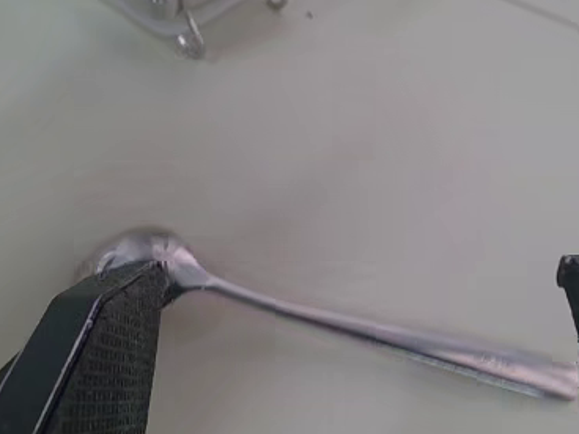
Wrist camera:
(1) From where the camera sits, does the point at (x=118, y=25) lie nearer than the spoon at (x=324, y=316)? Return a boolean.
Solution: False
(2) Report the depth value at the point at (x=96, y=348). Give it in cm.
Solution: 7.0
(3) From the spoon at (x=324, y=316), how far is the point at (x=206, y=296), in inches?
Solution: 1.5
